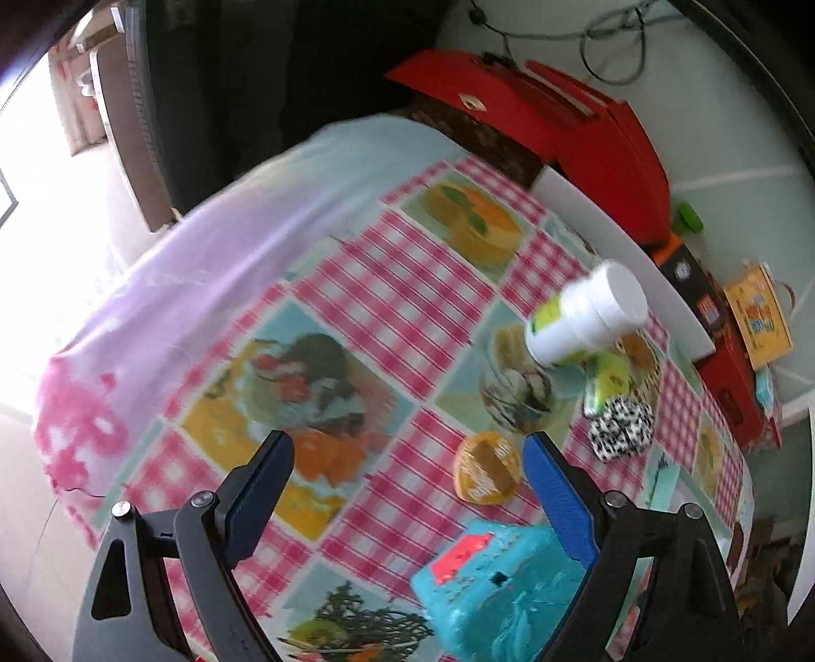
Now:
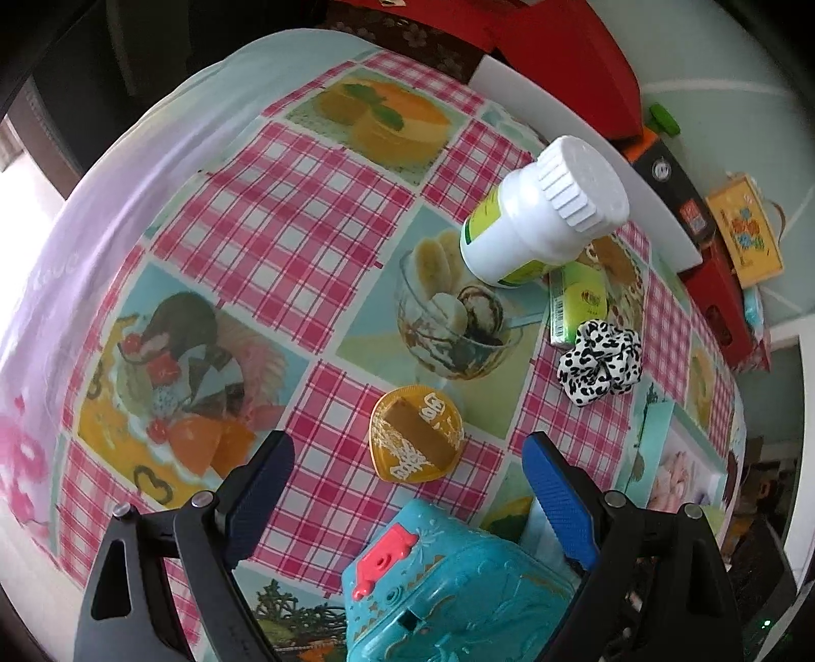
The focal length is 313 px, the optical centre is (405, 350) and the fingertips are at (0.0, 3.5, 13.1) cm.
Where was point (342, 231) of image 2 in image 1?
[443, 312]
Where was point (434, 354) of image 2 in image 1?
[503, 413]
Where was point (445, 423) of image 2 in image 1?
[510, 462]
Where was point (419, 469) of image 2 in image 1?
[489, 493]
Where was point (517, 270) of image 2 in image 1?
[568, 355]
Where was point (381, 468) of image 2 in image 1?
[462, 489]
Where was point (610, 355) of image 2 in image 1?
[629, 422]
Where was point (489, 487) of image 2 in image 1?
[533, 519]
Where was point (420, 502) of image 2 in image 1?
[484, 520]
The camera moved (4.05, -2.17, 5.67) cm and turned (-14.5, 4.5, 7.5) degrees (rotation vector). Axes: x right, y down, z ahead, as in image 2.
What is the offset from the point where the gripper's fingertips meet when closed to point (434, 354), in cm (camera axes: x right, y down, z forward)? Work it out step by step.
Same point in image 1: (503, 413)
Lens distortion: too large to triangulate
Depth ~ 17.6 cm
Right of the camera = (x - centre x) * depth / focal length = (434 - 405) * 17.6 / 313 = 1.6 cm
Down from the camera = (y - centre y) * depth / focal length = (354 - 350) * 17.6 / 313 = 0.2 cm
Offset = (right, down, depth) - fingertips = (1.6, 0.2, 17.6) - (0.0, 3.5, 13.1) = (1.6, -3.3, 4.5) cm
Between the fingers? no
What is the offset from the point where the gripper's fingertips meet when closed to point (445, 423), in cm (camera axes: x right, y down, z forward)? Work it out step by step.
Same point in image 1: (510, 462)
Lens distortion: too large to triangulate
Depth ~ 15.4 cm
Right of the camera = (x - centre x) * depth / focal length = (445 - 405) * 15.4 / 313 = 2.0 cm
Down from the camera = (y - centre y) * depth / focal length = (423 - 350) * 15.4 / 313 = 3.6 cm
Offset = (right, down, depth) - fingertips = (2.0, 3.6, 15.4) - (0.0, 3.5, 13.1) = (2.0, 0.1, 2.3) cm
Between the fingers? no
